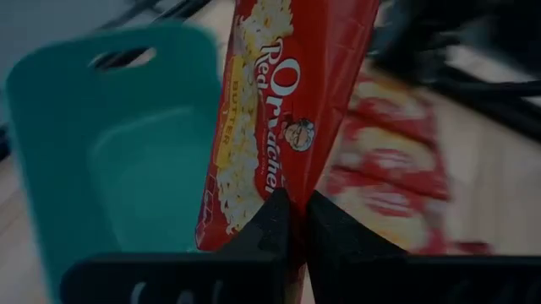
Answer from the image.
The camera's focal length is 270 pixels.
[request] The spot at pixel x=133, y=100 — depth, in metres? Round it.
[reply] 0.31 metres
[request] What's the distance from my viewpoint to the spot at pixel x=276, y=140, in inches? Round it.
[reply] 4 inches
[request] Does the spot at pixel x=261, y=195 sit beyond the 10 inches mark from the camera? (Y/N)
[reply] N
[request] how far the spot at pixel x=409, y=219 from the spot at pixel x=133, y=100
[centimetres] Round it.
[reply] 36 centimetres
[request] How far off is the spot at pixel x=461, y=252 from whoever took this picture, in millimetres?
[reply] 338 millimetres
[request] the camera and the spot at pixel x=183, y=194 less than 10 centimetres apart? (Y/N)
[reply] N
